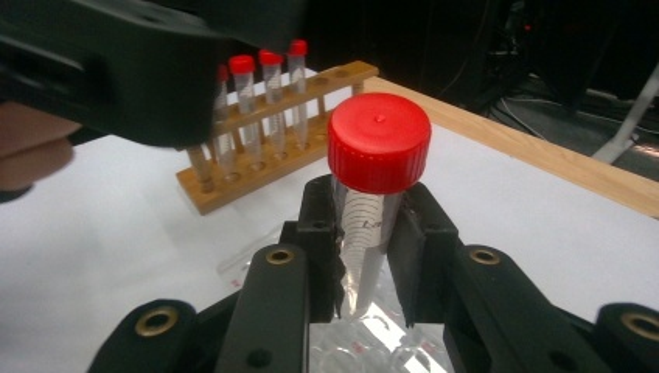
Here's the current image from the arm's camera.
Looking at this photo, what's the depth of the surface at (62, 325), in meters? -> 0.254
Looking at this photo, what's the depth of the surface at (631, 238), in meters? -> 0.291
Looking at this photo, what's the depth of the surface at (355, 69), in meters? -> 0.395
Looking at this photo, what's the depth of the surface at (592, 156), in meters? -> 1.344
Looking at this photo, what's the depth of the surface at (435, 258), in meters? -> 0.072
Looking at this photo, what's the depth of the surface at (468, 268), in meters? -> 0.066
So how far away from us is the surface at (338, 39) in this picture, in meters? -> 1.561
